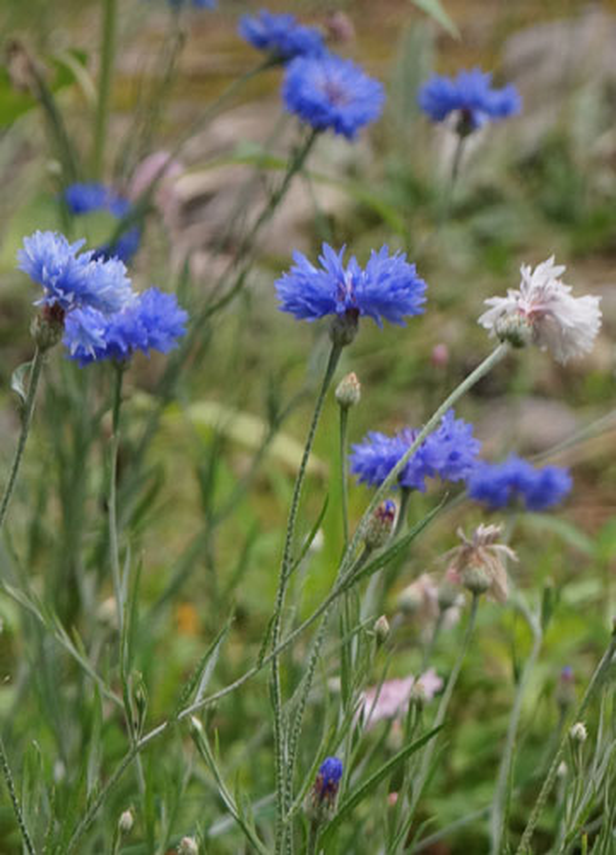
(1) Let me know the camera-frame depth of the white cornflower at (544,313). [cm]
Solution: 62.0 centimeters
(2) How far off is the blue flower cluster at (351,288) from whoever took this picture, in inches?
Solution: 23.7 inches
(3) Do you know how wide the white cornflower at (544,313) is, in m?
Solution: 0.035 meters
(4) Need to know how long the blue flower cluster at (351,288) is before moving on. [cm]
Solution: 4.4 centimeters
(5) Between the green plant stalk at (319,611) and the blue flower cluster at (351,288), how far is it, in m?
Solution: 0.098 meters
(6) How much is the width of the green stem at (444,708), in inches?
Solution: 0.1 inches
